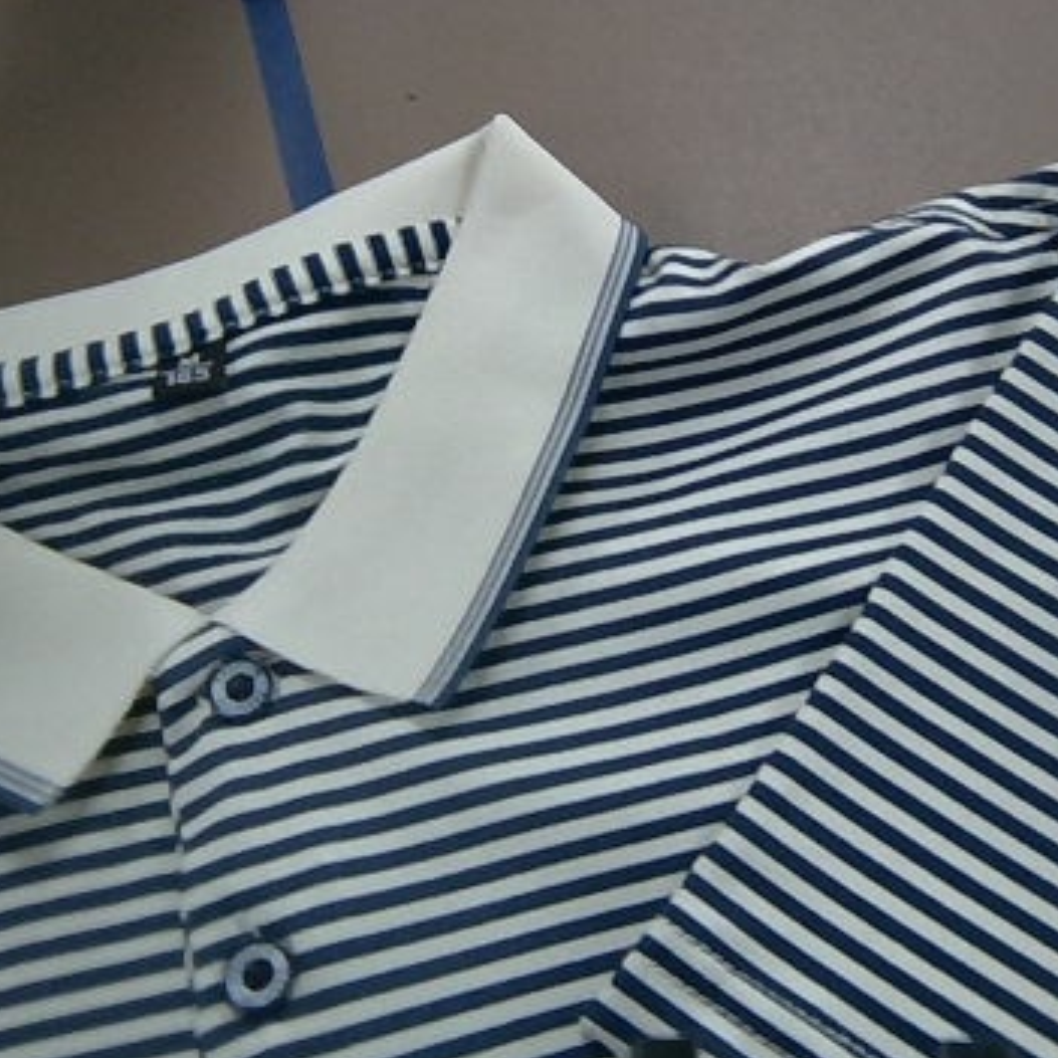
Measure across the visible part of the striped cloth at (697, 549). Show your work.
Actual size ≈ 14.6 cm
Edges: (696, 250), (699, 1042)
Size in pixels = √((699 - 696)² + (1042 - 250)²) = 792 px
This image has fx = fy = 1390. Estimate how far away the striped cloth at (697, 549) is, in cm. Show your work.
Distance = focal length · actual size / size in pixels = 1390 · 14.6 / 792 = 25.6 cm
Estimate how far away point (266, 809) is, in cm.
24.0
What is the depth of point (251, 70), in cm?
33.5
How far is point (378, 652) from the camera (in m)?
0.252
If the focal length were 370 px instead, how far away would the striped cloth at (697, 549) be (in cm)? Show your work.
Distance = focal length · actual size / size in pixels = 370 · 14.6 / 792 = 6.8 cm
